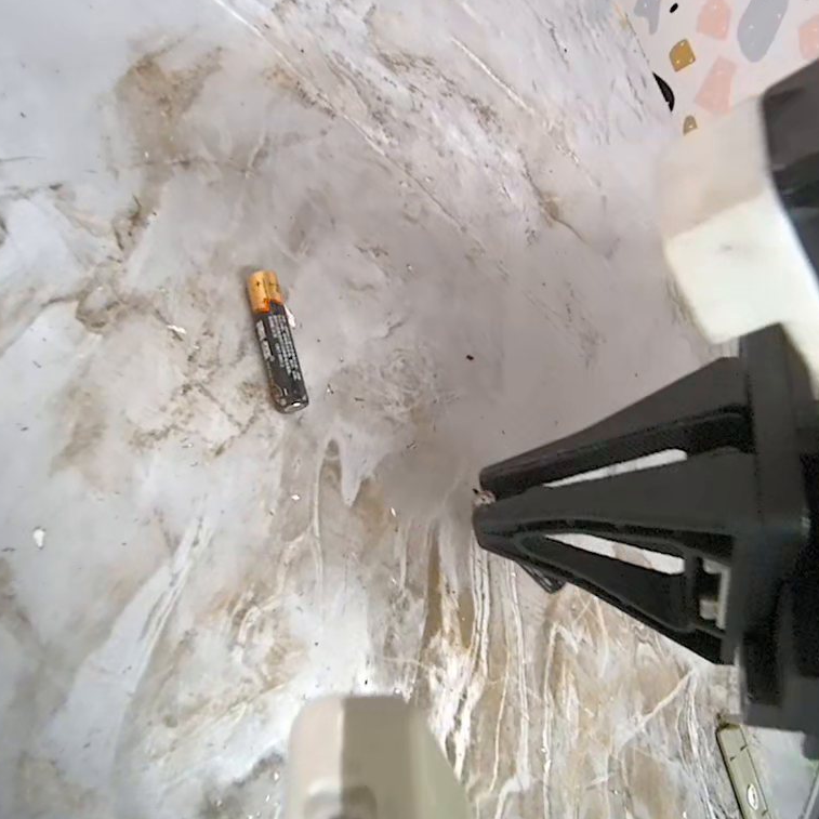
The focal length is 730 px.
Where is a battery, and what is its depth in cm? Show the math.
Location: (267, 302)
Edge pixels: (259, 271), (292, 410)
Size in the image = sqrt((292 - 259)^2 + (410 - 271)^2) = 143 px
True size ≈ 4.4 cm
Distance = focal length * true size / size in the image = 730 * 4.4 / 143 = 22.5 cm
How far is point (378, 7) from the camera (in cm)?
34.4
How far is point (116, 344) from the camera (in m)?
0.201
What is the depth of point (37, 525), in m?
0.173
